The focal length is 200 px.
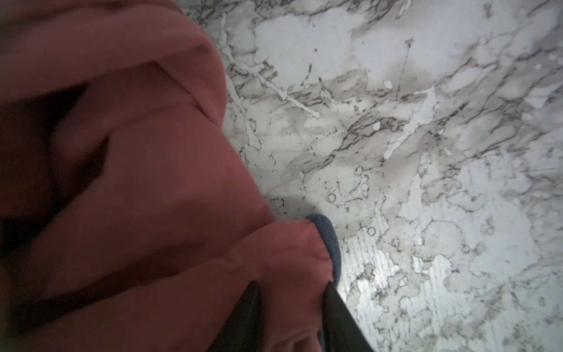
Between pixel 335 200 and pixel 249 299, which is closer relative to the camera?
pixel 249 299

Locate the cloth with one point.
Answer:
(158, 188)

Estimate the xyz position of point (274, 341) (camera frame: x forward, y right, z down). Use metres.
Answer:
(0.082, -0.006, 0.063)

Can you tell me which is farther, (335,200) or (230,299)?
(335,200)

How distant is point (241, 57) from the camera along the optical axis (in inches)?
4.56

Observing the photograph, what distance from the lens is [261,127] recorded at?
0.117 metres

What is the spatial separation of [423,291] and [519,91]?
0.410 feet

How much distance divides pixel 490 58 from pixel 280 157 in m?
0.134

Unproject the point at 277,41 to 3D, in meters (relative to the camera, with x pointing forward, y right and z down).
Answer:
(0.115, -0.007, -0.076)

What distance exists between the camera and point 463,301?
0.393 feet

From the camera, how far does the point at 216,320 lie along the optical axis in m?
0.081

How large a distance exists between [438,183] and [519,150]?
51 millimetres

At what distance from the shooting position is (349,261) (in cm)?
11.9

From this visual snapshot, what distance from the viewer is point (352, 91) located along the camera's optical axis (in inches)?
4.57

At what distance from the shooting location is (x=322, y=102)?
116 millimetres

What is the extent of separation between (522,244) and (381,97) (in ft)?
0.390

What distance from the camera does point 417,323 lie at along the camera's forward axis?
120 mm
